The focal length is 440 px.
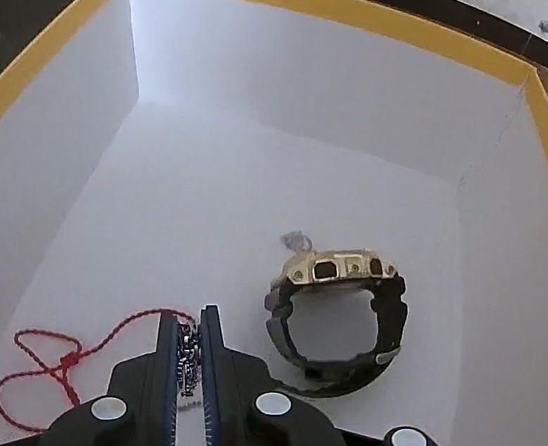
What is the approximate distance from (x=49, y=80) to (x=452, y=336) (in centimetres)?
24.3

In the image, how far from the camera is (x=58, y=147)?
189mm

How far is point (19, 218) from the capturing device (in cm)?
17.0

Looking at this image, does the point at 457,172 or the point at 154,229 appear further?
the point at 457,172

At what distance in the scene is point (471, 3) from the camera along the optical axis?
51.56 inches

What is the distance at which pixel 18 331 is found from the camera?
17.8 cm

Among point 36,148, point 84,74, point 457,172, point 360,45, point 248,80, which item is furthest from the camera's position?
point 457,172

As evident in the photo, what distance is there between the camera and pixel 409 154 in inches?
10.89

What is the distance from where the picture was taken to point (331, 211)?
255 millimetres

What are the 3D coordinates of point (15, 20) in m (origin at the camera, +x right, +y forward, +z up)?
(-0.236, 0.325, 0.195)

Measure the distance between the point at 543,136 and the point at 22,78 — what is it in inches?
9.53

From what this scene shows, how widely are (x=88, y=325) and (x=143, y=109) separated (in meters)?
0.152

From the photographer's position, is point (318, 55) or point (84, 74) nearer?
point (84, 74)

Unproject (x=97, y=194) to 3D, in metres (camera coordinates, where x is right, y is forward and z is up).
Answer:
(-0.100, 0.231, 0.017)

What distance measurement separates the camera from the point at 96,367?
0.181 meters

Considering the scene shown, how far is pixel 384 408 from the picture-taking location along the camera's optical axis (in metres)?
0.198

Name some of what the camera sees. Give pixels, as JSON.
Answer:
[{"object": "red cord", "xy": [54, 364]}, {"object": "silver chain", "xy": [189, 357]}]

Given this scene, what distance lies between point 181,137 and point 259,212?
0.235 ft
